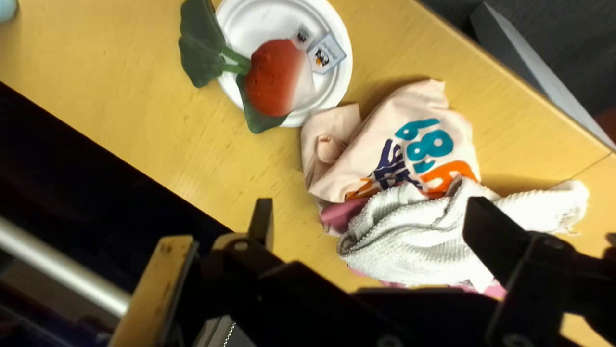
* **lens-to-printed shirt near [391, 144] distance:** 43 centimetres
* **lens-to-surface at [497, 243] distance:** 13 centimetres
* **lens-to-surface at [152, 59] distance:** 48 centimetres
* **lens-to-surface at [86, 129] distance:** 60 centimetres
